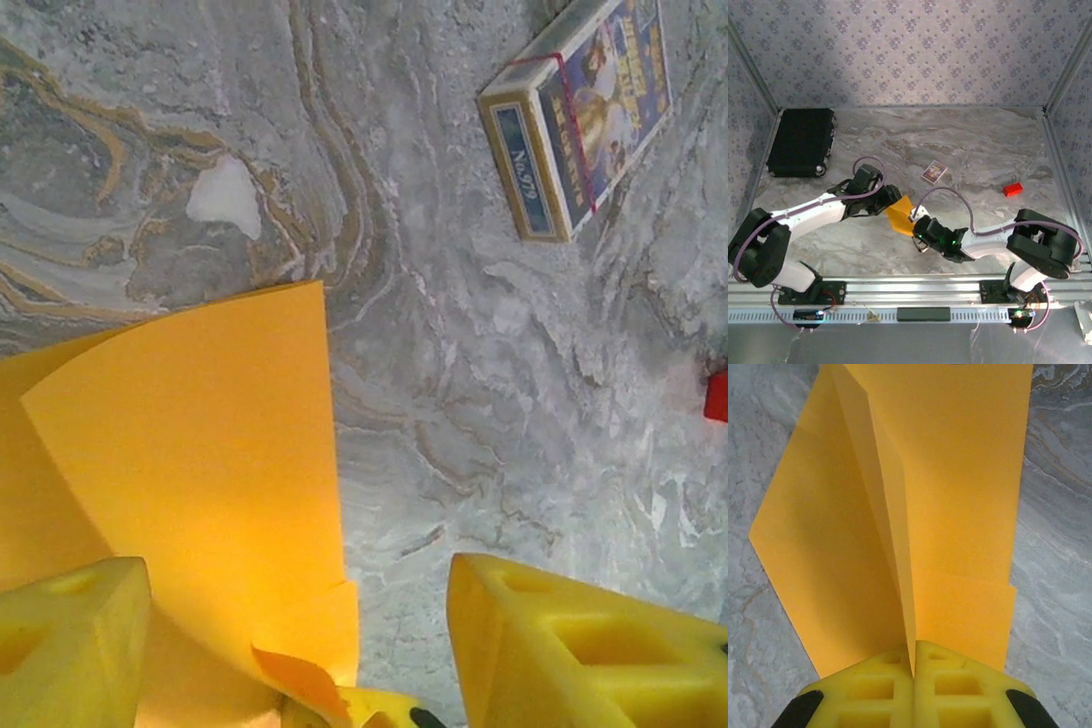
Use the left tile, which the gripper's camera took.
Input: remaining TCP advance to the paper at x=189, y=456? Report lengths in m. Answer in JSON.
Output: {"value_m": 0.057}
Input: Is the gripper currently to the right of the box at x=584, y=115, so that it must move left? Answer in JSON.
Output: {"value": false}
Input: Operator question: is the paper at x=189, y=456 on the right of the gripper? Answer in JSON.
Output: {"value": false}
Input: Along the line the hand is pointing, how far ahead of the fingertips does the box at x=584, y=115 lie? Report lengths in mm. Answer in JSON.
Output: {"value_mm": 149}
